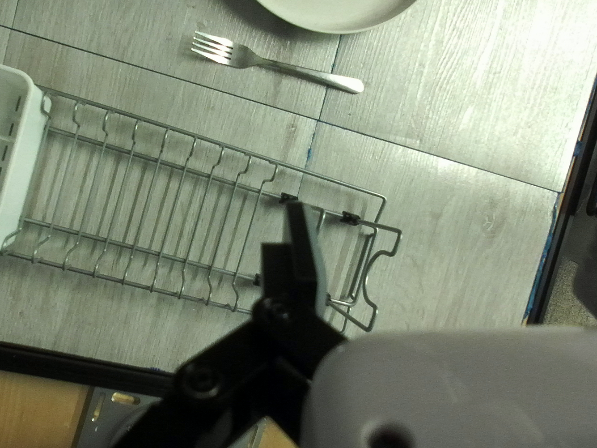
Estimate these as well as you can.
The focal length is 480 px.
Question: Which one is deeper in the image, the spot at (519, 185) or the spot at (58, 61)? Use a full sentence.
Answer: Between the spot at (58, 61) and the spot at (519, 185), the object deeper in the scene is the spot at (519, 185).

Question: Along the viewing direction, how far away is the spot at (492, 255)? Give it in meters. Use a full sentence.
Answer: The distance from the camera to the spot at (492, 255) is 0.575 m.

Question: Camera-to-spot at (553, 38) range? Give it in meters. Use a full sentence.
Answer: From where the picture was taken, the spot at (553, 38) is about 0.567 m away.

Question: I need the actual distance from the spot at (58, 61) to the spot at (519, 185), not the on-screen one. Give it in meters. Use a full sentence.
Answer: As the crow flies, the spot at (58, 61) to the spot at (519, 185) is 0.509 m.

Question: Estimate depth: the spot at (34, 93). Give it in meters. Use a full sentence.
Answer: The photo places the spot at (34, 93) at a depth of 0.355 m.

